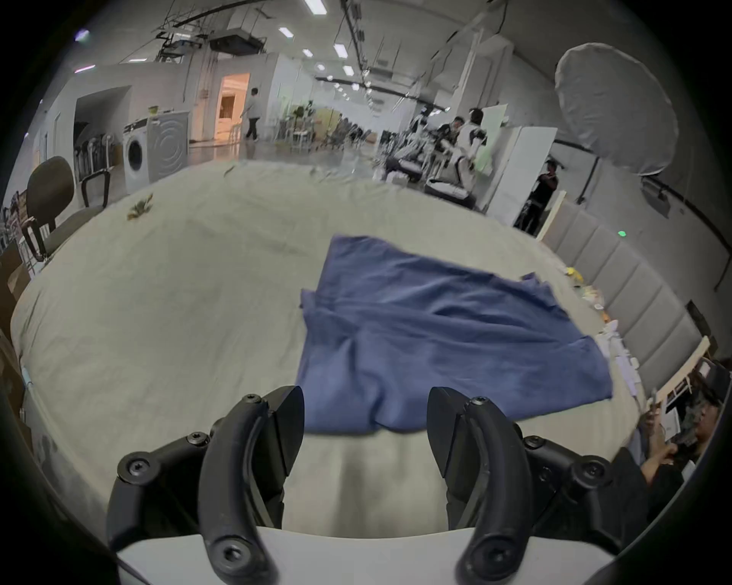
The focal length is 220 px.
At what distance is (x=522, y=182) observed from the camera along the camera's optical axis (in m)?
2.201

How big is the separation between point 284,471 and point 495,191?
4000 millimetres

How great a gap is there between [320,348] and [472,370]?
0.585ft

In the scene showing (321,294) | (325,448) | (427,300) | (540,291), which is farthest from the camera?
(540,291)

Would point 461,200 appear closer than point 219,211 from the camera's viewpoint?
No

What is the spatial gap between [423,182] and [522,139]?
1.925 m

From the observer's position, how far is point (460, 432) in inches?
2.77

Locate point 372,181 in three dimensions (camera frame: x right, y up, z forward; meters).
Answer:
(0.027, 0.486, 0.865)

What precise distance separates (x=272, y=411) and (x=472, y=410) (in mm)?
83

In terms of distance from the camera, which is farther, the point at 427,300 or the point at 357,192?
the point at 357,192

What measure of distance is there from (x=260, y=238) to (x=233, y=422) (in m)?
0.339

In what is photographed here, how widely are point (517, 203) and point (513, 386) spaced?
309.8 cm

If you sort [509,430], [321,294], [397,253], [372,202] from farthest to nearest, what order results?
[372,202]
[397,253]
[321,294]
[509,430]

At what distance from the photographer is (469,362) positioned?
0.240 meters

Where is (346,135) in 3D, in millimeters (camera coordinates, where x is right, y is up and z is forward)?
(-578, 4559, 5186)

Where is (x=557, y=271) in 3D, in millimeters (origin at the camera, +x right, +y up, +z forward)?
(838, 96, 708)

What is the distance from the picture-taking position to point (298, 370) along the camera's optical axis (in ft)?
0.620

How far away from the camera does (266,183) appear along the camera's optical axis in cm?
56.7

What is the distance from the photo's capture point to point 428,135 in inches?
105.39

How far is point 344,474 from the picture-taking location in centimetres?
12.9

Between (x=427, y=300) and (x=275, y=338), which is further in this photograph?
(x=427, y=300)

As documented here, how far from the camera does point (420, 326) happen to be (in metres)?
0.259

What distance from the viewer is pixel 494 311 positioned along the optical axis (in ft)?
1.115
